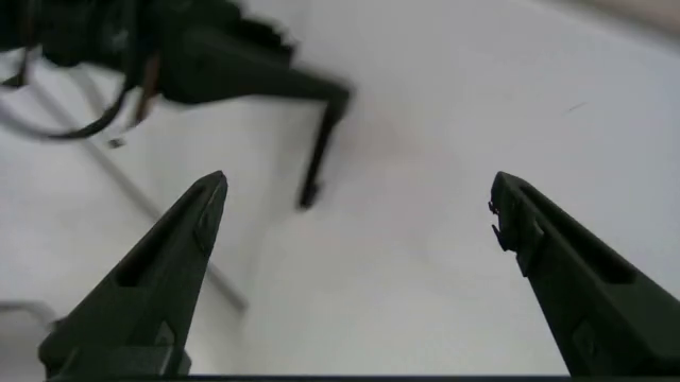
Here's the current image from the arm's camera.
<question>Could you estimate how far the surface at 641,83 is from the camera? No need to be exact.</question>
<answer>around 8 inches</answer>
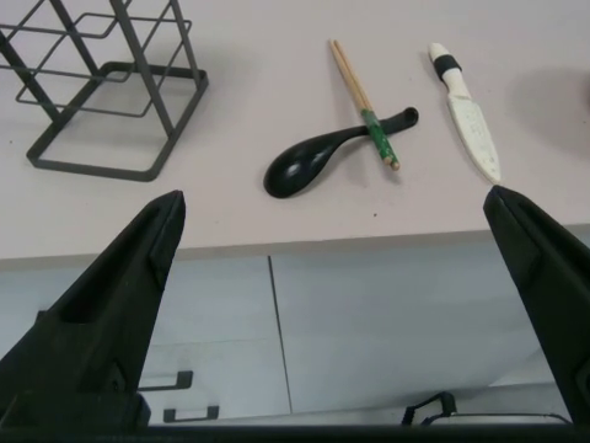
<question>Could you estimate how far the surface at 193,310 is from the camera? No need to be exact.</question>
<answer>around 16 inches</answer>
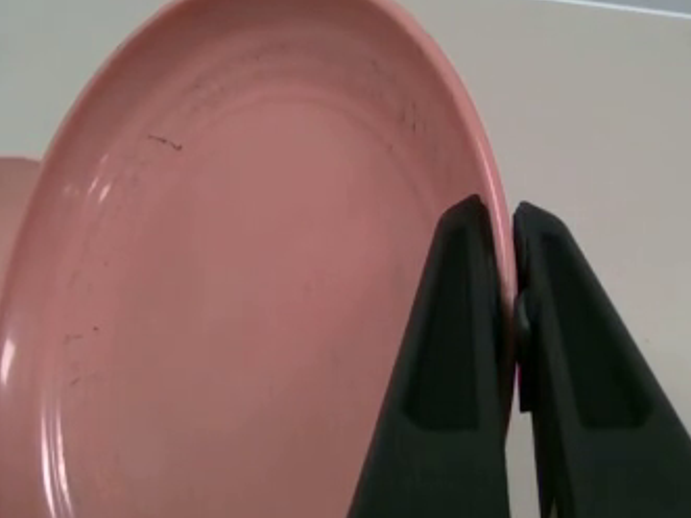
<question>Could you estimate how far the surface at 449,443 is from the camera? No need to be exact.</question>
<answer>around 3 inches</answer>
